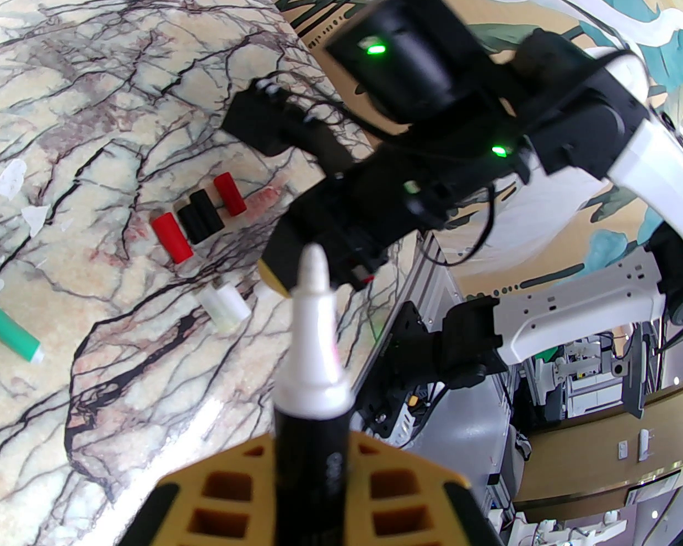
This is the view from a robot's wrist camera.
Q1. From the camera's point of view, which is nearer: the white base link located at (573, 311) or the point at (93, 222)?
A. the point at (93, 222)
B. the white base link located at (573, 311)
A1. A.

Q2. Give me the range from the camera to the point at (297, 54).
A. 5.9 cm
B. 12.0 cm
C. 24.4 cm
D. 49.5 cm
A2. D.

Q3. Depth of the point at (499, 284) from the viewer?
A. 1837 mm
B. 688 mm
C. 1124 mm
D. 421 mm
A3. B.

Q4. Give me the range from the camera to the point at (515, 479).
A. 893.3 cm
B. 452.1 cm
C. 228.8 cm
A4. C.

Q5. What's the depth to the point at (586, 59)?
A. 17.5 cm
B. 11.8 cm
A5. B.

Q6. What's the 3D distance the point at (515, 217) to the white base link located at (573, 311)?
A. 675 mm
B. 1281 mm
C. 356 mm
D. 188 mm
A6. C.

